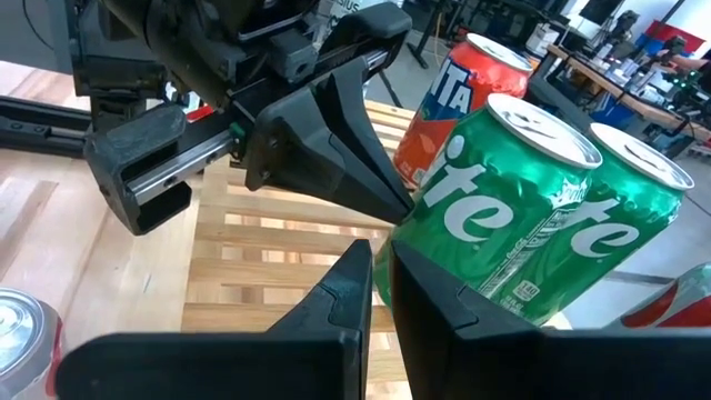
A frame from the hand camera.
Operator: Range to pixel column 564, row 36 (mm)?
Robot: Somewhere near 3298 millimeters.
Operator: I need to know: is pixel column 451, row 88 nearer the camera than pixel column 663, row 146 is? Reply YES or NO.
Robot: YES.
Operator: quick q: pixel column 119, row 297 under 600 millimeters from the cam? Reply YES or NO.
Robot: YES.
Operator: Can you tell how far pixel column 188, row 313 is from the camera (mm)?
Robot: Close to 168 millimeters.
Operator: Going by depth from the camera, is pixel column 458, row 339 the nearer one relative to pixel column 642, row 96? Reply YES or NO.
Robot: YES.
